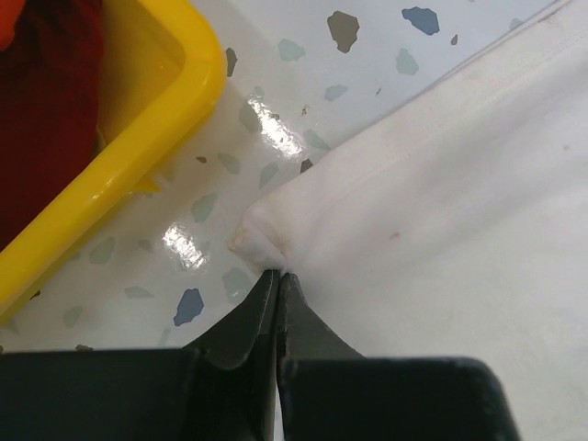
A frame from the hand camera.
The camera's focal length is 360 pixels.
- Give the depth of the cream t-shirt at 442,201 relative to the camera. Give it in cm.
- 17.6 cm.
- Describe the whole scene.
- A black two-fingered gripper reaches in from the bottom edge, with its tips at the corner of a white piece of fabric on a speckled, shiny surface. At the left is part of a yellow container with dark red fabric and a bit of orange inside it.
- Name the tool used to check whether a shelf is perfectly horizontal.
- A spirit level.
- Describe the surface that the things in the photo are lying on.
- It is a glossy, pale surface with a terrazzo-like pattern of grey, greenish and brown chips.
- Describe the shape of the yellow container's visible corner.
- The corner is smoothly rounded, with a thick rim running along it.
